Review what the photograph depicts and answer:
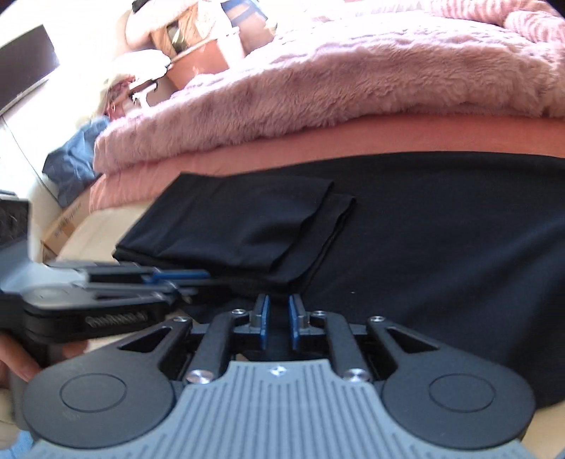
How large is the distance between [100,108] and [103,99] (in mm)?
58

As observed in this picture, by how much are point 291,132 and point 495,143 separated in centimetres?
25.3

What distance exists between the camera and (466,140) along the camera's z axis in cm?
21.2

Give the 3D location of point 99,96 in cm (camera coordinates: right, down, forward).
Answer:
(-104.3, -81.2, 109.5)

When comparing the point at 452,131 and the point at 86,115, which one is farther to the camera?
the point at 86,115

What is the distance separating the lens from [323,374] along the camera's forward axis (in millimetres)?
57

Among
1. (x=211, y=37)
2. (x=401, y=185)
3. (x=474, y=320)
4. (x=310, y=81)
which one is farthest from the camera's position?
(x=211, y=37)

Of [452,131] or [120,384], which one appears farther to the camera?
[452,131]

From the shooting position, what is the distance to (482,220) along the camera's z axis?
0.501ft

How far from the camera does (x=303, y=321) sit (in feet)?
0.320

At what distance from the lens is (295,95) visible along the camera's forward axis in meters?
0.298

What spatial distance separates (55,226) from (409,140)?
4.326 feet

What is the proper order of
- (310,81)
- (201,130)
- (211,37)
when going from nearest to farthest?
(310,81)
(201,130)
(211,37)

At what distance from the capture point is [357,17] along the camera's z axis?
3.966ft

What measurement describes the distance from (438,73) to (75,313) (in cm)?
37.4

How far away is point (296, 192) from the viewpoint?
0.244m

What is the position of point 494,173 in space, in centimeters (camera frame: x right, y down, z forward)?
(18.3, -5.5, 16.6)

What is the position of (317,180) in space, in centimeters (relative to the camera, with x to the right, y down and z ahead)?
(3.5, -5.4, 24.3)

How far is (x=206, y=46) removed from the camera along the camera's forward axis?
4.442ft

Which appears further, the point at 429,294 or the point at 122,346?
the point at 429,294

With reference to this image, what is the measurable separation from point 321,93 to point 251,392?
1.039 ft

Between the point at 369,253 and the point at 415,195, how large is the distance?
0.068 meters

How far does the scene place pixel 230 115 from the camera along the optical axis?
1.136 ft
